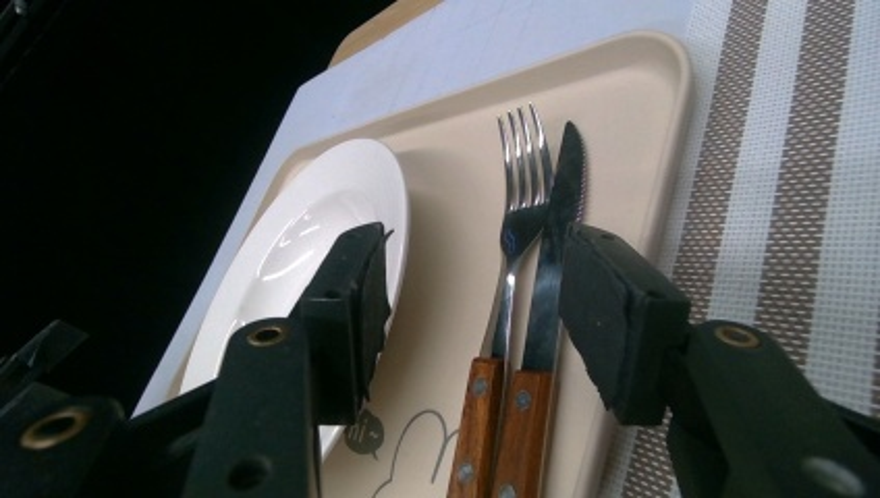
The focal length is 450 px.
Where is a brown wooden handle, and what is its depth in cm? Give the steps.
Pixel: (478, 430)
Edge pixels: (462, 426), (497, 431)
Span in the image = √((497 - 462)² + (431 - 426)²) = 35 px
Physical span ≈ 1.2 cm
Distance from the camera = focal length × physical span / span in the image = 450 × 1.2 / 35 = 15.4 cm
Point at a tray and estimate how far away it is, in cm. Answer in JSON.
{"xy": [613, 88], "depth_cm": 17.9}
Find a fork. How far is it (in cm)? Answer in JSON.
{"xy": [526, 158], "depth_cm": 19.6}
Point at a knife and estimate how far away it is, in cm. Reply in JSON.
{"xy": [517, 465], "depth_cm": 13.0}
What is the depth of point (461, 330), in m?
0.18
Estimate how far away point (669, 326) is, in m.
0.07
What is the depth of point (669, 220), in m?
0.14
